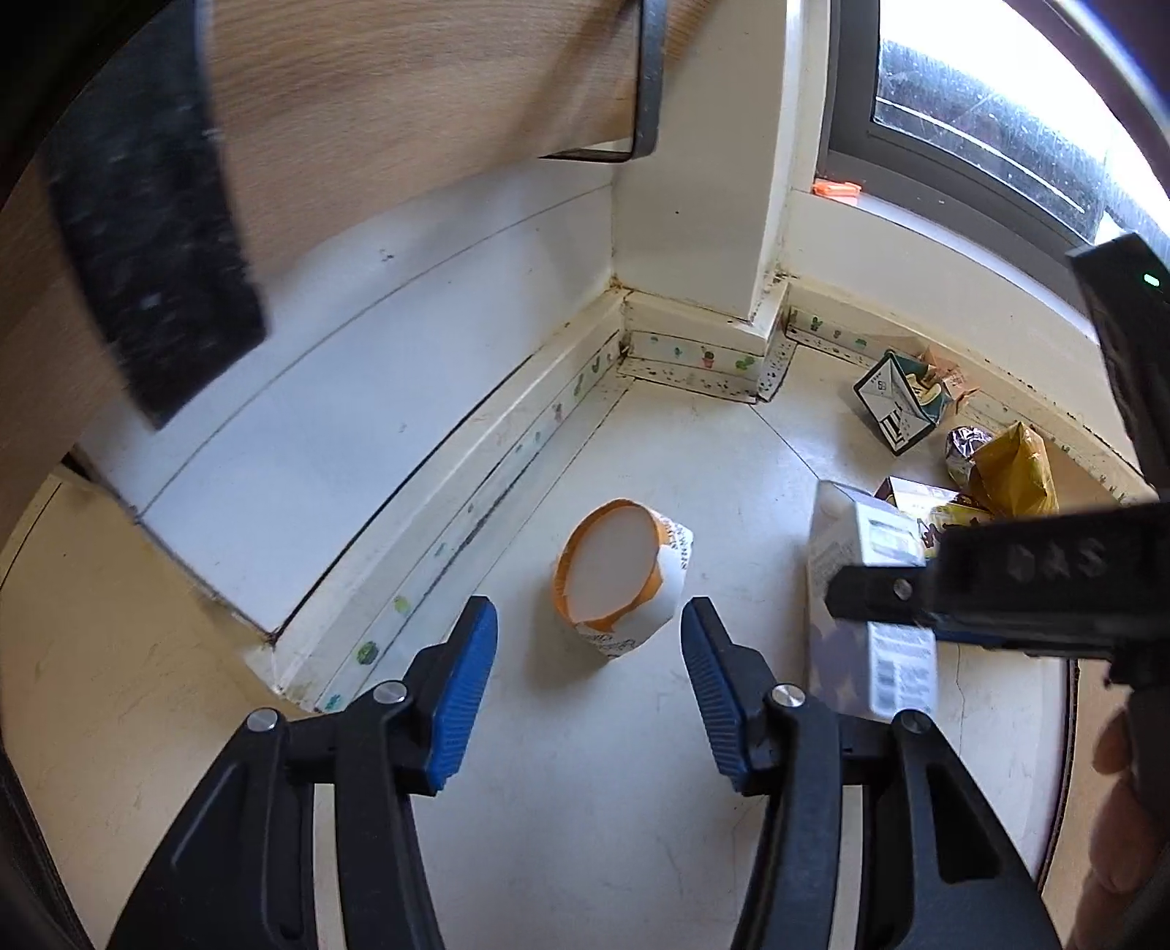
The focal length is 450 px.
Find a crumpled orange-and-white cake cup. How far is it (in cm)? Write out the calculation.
Pixel: (620, 572)
Edge pixels: (587, 642), (658, 512)
Span in pixels = sqrt((658 - 587)^2 + (642 - 512)^2) = 148 px
Actual span: about 5.0 cm
Distance = focal length * actual span / span in pixels = 450 * 5.0 / 148 = 15.2 cm
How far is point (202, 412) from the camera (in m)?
0.080
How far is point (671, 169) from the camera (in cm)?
19.1
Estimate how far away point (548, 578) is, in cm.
18.2
